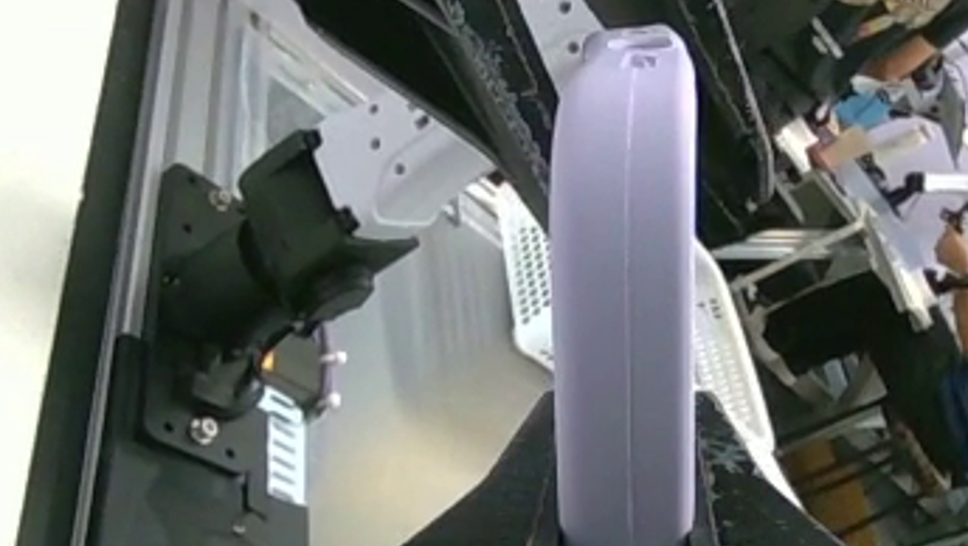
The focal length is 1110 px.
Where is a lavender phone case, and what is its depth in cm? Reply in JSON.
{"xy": [623, 263], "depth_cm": 9.2}
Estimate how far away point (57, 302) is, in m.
0.542
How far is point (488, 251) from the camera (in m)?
0.984
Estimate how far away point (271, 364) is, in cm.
63.0
